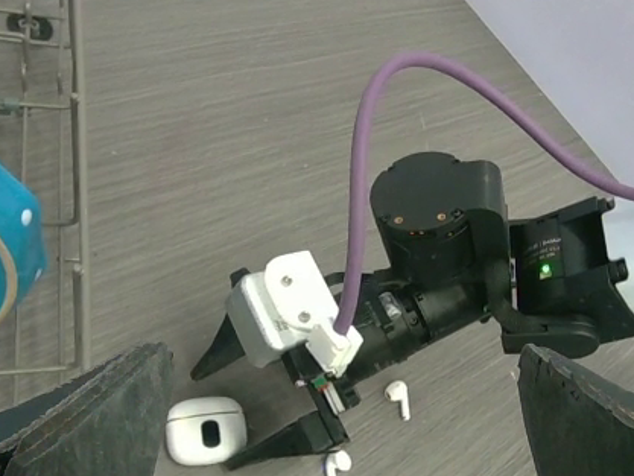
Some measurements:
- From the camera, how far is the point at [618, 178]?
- about 79.3 centimeters
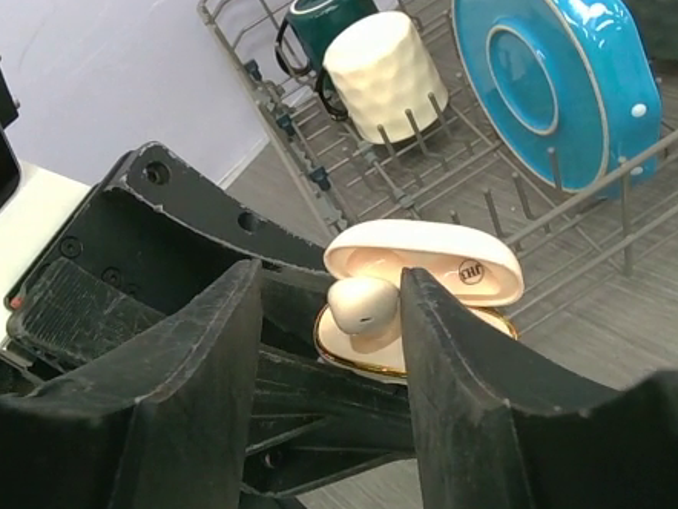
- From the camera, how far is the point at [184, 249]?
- about 18.8 centimeters
